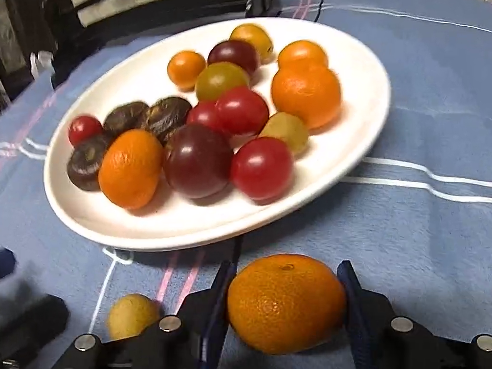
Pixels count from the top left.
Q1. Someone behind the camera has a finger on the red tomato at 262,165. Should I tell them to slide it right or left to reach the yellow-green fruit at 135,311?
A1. Left

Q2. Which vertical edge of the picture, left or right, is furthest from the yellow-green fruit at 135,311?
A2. Right

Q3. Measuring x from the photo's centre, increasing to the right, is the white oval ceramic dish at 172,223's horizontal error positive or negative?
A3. Negative

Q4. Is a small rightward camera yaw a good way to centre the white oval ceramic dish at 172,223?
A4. No

